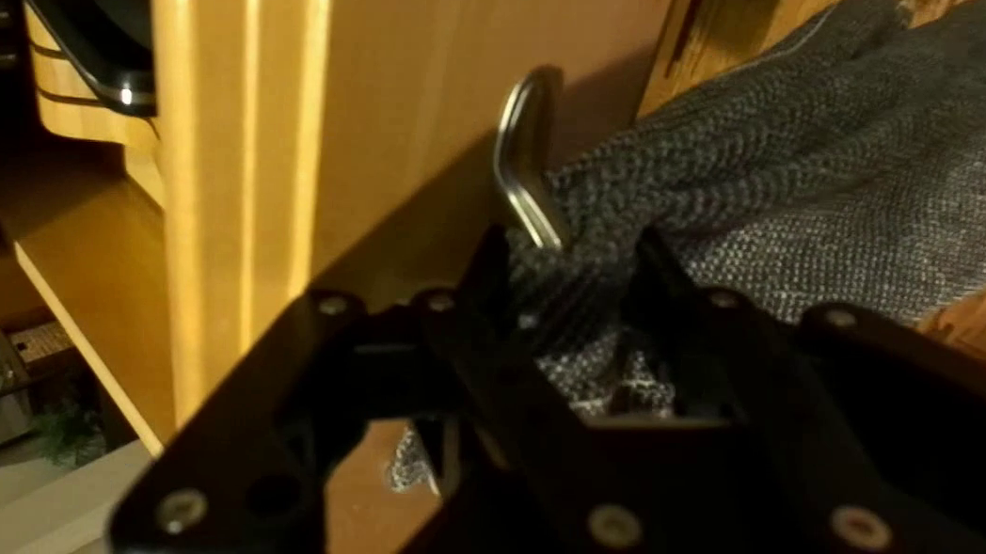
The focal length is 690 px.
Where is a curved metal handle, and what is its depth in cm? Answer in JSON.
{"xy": [531, 121], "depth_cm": 16.4}
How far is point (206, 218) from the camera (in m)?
0.13
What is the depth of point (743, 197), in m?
0.17
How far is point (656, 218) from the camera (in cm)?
16.5
